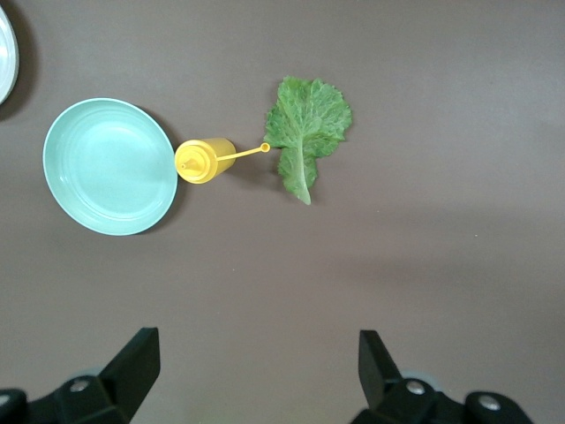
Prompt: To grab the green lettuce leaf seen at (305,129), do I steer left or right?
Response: right

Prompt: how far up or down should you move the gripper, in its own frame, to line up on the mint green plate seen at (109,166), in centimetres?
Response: up 8.9 centimetres

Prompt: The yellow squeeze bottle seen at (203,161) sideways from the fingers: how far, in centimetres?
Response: left 7.2 centimetres

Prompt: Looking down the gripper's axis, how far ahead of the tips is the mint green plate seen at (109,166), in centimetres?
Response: around 36.1 centimetres

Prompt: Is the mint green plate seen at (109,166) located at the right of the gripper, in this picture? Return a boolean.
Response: false

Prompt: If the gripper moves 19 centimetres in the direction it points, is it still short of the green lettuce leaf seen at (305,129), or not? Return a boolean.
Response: true

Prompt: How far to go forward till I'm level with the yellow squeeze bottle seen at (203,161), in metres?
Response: around 0.207 metres

